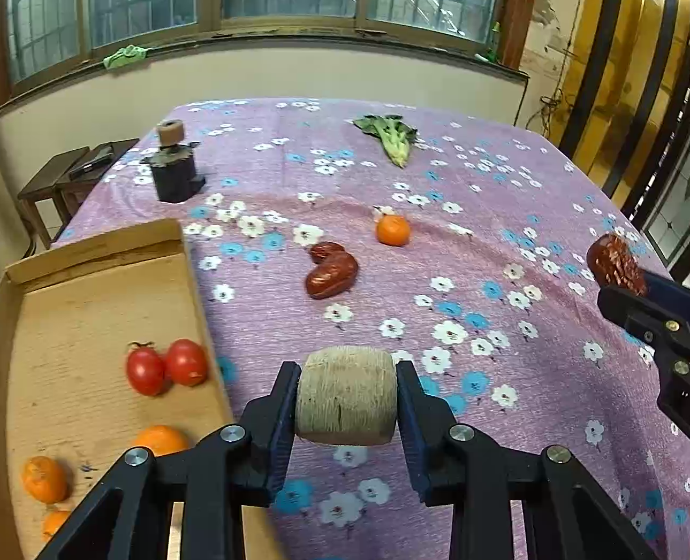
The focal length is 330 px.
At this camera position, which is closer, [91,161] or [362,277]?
[362,277]

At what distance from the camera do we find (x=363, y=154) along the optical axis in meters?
0.470

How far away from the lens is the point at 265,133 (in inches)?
19.77

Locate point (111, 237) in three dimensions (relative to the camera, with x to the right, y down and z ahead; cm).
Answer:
(-21.3, -3.9, 24.4)

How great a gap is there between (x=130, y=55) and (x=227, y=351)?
138.5 centimetres

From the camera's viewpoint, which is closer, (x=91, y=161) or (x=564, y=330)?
(x=564, y=330)

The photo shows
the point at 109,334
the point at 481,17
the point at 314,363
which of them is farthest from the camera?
the point at 481,17

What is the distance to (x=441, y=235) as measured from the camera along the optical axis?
0.329 m

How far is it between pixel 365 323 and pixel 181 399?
15.0cm

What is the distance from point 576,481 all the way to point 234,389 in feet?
0.677

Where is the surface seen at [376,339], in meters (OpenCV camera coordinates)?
(0.024, 0.045, 0.249)

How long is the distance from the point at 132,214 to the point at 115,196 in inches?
2.23

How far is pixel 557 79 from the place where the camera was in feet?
3.645

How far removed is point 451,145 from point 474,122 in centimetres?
20.8

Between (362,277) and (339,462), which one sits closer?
(339,462)

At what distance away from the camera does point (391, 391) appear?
0.099 meters

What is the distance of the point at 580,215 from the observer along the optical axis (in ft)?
1.437

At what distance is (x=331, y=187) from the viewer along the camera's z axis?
0.396 metres

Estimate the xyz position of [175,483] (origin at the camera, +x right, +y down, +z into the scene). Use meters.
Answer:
(-0.040, 0.048, 0.060)

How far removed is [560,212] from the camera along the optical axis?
43.4cm

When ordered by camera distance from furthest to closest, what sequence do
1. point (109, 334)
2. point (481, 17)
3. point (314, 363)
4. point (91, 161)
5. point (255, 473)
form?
point (481, 17) > point (91, 161) > point (109, 334) > point (314, 363) > point (255, 473)

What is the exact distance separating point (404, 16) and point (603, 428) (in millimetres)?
1619

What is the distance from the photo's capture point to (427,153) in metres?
0.503
